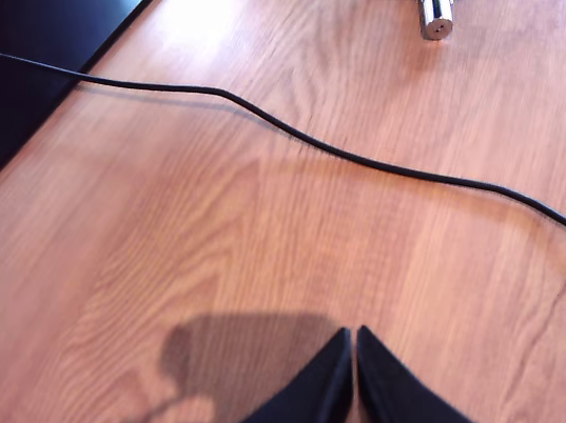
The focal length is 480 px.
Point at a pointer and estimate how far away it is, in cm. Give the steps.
Position in the image: (435, 11)
Opposite edges: (420, 9), (452, 9)
Size in the image = 452 - 420 = 32 px
Real size ≈ 2.0 cm
Distance from the camera = focal length * real size / size in the image = 480 * 2.0 / 32 = 30.0 cm
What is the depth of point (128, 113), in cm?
30.9
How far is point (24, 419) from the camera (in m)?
0.232
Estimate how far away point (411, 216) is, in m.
0.257
